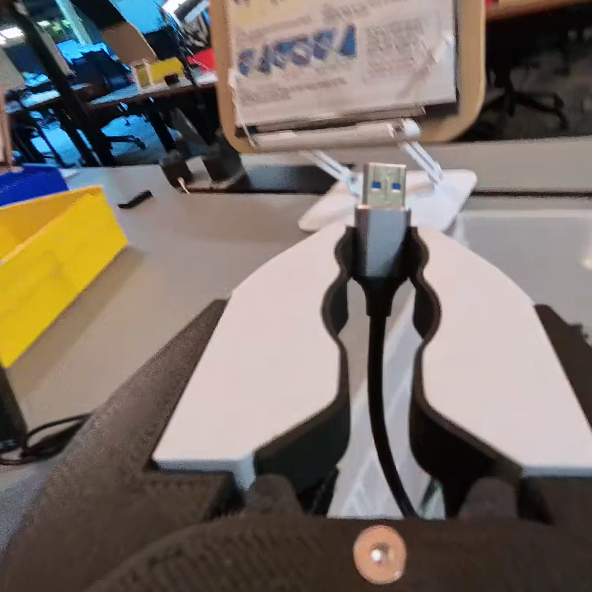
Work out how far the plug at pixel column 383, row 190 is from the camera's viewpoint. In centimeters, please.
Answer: 12.1 centimeters
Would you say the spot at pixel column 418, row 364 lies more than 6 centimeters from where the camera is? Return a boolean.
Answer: True
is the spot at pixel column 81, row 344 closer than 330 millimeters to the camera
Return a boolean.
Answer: False
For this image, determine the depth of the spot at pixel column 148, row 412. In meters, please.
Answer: 0.079 meters
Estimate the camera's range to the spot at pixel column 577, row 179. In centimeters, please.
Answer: 46.8 centimeters
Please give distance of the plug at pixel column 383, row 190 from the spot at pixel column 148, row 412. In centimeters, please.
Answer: 8.0 centimeters
